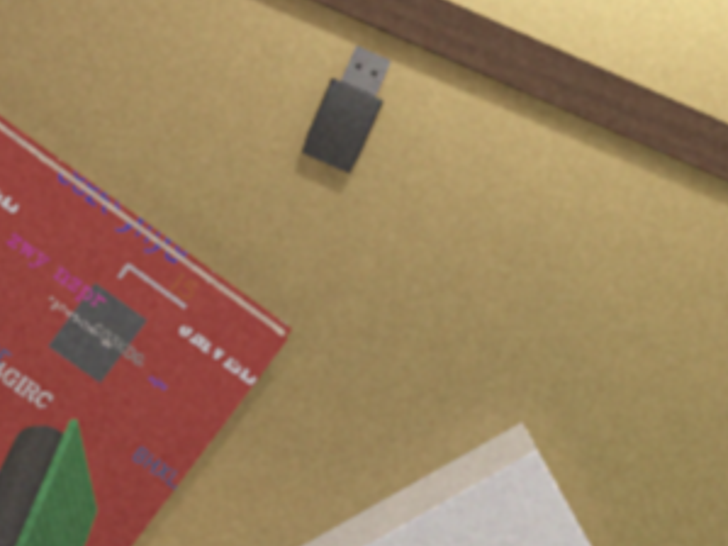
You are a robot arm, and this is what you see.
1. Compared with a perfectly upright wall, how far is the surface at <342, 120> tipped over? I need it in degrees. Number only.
90
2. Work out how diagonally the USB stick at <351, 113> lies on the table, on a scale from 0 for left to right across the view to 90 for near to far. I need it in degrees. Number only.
66
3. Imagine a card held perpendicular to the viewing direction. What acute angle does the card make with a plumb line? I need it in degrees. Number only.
82
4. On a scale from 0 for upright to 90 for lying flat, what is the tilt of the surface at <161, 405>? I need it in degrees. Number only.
90
